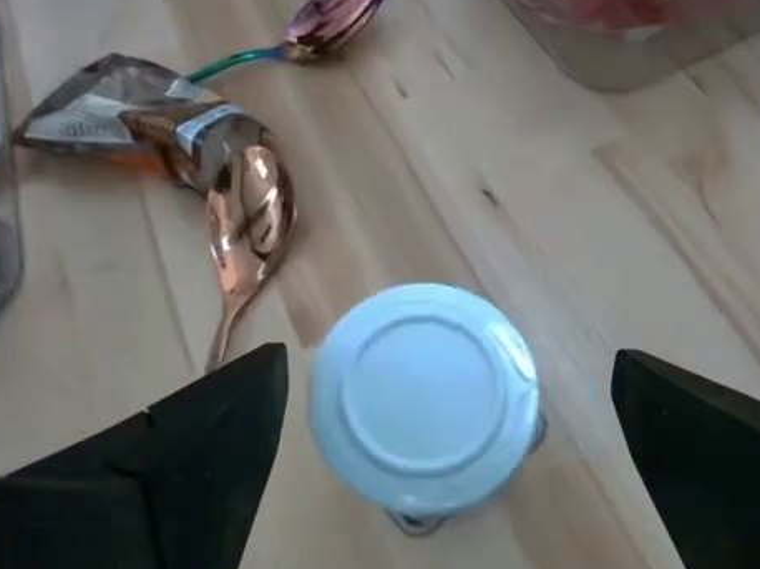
Quick one: depth of the white lid? Tell me briefly.
Maybe 10.7 cm.
Does a 2.1 cm opening suffice to grasp the white lid across its width? (yes/no)
no
